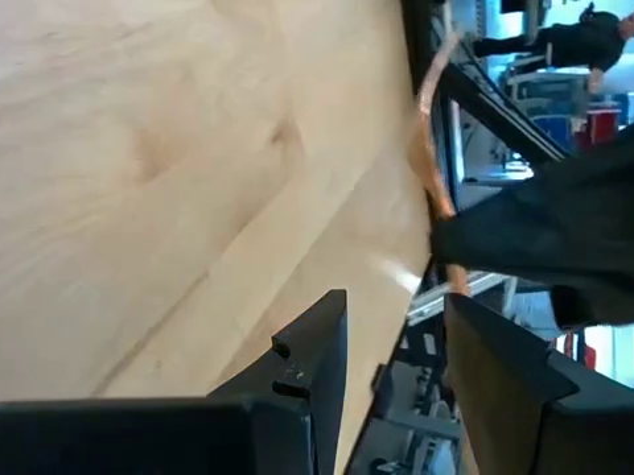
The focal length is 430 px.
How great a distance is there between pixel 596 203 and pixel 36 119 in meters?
0.168

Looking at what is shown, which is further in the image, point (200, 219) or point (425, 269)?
point (425, 269)

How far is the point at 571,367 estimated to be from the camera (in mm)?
63

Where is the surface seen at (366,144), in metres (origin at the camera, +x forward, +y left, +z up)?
(0.327, -0.039, 0.071)

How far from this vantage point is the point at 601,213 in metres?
0.120

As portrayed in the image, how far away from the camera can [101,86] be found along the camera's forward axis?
5.83 inches

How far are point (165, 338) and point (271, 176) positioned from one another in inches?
3.80

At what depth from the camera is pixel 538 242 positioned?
0.398 ft

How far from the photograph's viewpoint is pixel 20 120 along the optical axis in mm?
129

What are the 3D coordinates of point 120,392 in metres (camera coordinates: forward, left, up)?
(0.165, 0.072, -0.058)

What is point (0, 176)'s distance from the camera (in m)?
0.126

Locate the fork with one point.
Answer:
[424, 132]

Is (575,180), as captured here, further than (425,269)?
No

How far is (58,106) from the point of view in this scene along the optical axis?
0.138m

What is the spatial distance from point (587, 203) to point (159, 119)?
5.98 inches

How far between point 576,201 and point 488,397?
7.9cm

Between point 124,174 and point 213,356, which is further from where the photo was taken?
point 213,356

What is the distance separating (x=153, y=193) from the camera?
16.9 cm
